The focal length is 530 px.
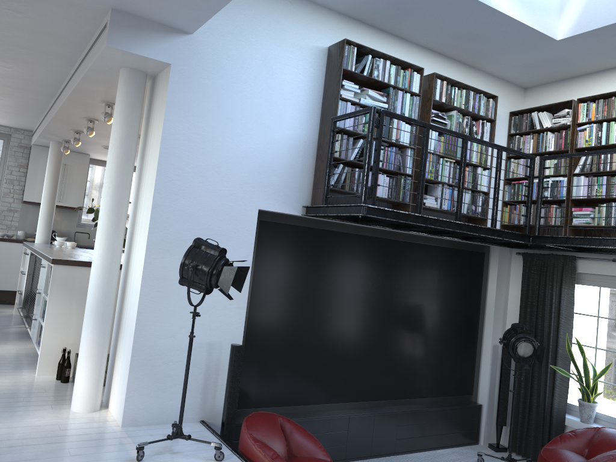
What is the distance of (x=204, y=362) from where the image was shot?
15.2 feet

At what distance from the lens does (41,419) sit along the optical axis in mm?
4237

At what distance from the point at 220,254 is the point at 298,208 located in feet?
4.54

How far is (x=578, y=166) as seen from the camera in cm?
592

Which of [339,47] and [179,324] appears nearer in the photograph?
[179,324]

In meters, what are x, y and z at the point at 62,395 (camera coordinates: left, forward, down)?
(2.25, 4.90, 1.71)

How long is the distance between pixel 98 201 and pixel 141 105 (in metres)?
7.03

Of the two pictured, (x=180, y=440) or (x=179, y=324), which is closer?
(x=180, y=440)

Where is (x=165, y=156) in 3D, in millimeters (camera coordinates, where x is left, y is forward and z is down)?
(1197, 4466, -443)

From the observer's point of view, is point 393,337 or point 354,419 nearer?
point 354,419

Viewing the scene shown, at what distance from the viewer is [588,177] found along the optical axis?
581 cm

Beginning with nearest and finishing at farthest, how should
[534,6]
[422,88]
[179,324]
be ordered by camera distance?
[179,324]
[534,6]
[422,88]

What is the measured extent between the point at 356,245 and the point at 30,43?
12.7ft

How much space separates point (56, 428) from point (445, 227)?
3626 mm

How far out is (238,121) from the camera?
4.82 metres

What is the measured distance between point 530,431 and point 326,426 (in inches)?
101

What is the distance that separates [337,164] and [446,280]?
7.26 ft

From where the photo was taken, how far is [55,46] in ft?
17.4

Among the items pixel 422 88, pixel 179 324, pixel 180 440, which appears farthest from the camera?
pixel 422 88

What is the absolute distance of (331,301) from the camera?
547 cm

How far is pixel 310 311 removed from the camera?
5.34m

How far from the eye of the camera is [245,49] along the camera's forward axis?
4869 mm

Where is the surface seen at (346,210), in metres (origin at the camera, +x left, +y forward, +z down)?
(-0.33, 4.59, 0.01)
